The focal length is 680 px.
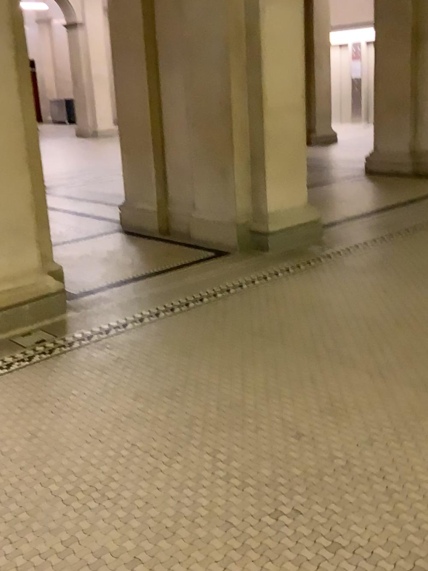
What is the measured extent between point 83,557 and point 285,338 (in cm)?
189

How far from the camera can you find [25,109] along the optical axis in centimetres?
419

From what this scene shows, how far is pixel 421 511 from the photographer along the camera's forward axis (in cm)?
228

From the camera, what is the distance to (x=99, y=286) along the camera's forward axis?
4838 millimetres

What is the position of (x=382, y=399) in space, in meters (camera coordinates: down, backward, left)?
(0.49, -3.04, -0.74)

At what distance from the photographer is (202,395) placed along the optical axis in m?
3.18

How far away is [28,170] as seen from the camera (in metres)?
4.22

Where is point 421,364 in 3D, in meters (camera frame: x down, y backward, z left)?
(0.38, -3.38, -1.01)

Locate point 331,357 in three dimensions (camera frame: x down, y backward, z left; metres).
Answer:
(0.36, -3.51, -0.59)

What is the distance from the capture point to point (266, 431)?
2833 millimetres

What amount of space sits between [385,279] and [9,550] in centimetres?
319

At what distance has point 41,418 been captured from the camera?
3043 mm

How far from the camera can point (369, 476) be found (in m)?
2.48

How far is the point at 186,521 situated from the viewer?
2.30 m

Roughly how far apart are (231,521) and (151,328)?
73.3 inches
